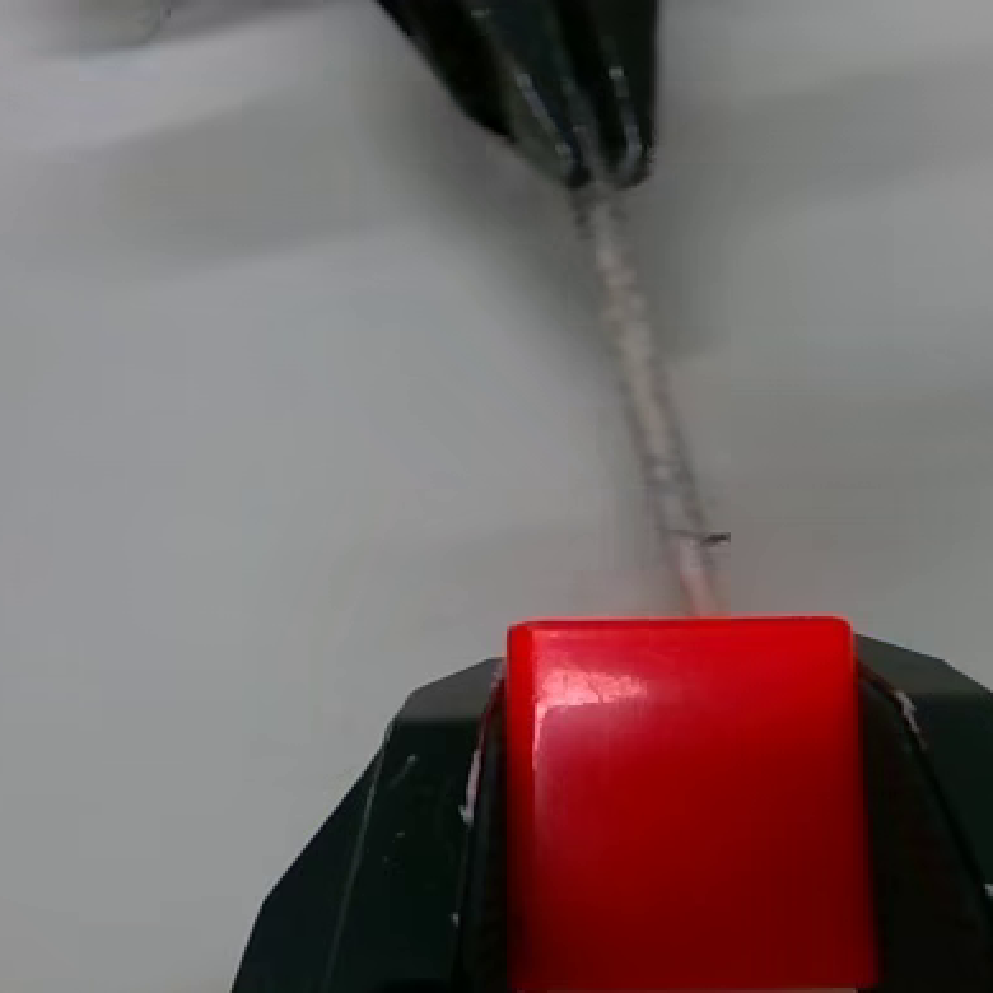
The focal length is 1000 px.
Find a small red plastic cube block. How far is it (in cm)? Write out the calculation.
Location: (683, 752)
Edges: (686, 619), (692, 988)
Apparent size = sqrt((692 - 686)^2 + (988 - 619)^2) = 369 px
True size ≈ 2.9 cm
Depth = focal length * true size / apparent size = 1000 * 2.9 / 369 = 7.9 cm
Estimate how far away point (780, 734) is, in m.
0.080
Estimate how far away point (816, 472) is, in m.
0.116
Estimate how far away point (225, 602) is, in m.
0.118
